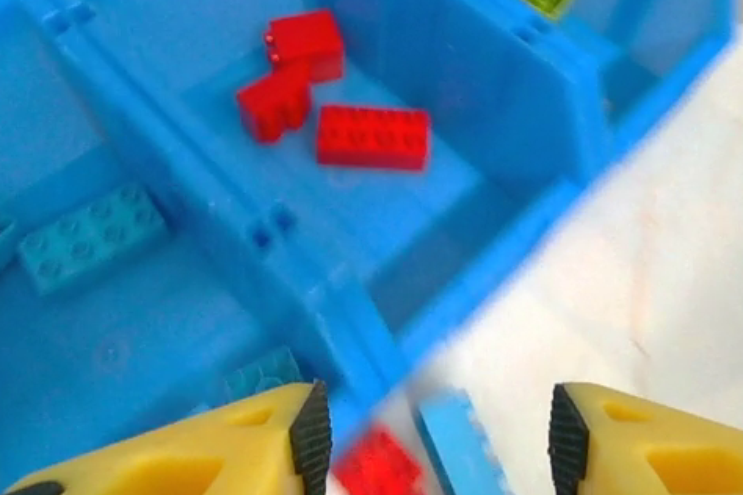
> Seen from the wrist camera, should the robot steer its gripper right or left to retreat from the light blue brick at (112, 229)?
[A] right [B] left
A
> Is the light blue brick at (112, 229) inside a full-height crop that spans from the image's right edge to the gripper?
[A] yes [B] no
B
